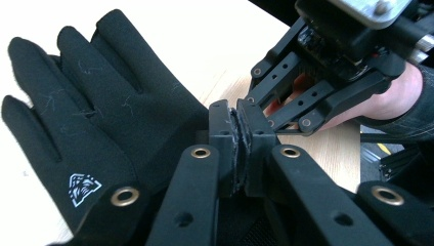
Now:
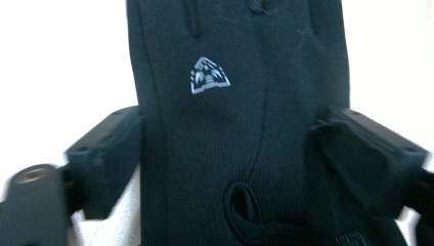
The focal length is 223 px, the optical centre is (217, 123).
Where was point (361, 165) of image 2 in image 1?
on the gripper
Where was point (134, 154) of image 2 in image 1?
on the gripper
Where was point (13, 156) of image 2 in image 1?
out of view
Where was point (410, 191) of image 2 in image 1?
on the gripper
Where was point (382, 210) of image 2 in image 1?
on the gripper
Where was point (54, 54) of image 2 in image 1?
out of view
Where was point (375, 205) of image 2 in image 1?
on the gripper
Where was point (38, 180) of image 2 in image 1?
on the gripper
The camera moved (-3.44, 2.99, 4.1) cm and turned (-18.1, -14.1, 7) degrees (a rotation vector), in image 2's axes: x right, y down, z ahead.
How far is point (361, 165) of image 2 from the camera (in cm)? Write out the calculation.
In image 1: it moves with the camera, so can't triangulate
Depth by eye ≈ 7.5 cm
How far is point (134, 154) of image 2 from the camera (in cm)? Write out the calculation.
In image 1: it moves with the camera, so can't triangulate
Depth by eye ≈ 8.5 cm
